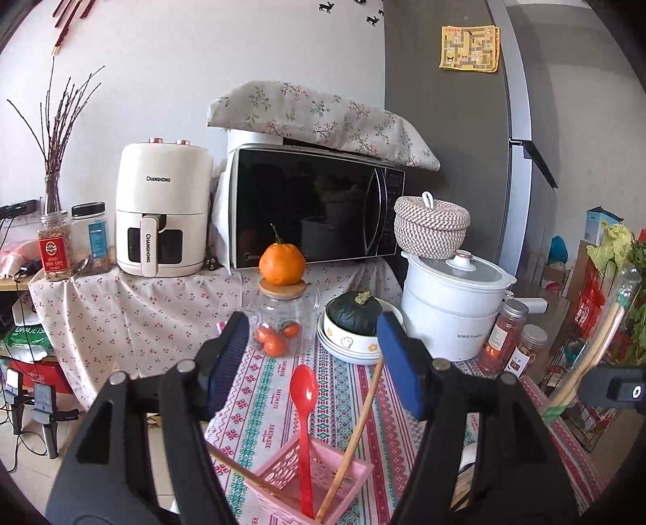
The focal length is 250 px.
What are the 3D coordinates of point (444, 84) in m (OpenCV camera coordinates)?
(0.439, -0.559, 0.591)

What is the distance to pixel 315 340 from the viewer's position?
474 mm

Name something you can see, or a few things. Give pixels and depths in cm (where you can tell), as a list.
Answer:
- wooden chopstick (355,436): 15.7 cm
- red spoon (304,420): 17.9 cm
- squash (355,327): 39.3 cm
- pink basket (354,476)
- white pot (452,307): 36.7 cm

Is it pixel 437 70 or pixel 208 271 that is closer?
pixel 208 271

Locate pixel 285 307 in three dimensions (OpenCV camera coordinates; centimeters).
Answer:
(-4.5, 9.0, 40.9)

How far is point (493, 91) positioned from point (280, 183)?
67.3 centimetres

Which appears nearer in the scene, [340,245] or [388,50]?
[340,245]

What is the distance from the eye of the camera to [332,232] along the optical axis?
0.580 m

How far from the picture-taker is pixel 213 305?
524 mm

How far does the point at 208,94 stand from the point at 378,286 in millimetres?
798

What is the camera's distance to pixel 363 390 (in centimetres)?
34.7

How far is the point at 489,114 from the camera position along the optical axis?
49.1 centimetres

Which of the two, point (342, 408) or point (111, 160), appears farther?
point (111, 160)

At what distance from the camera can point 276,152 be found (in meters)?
0.451

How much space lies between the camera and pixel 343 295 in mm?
446

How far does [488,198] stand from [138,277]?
35.48 inches

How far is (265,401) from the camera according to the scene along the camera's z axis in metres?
0.310

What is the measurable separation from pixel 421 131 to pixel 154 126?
2.837ft
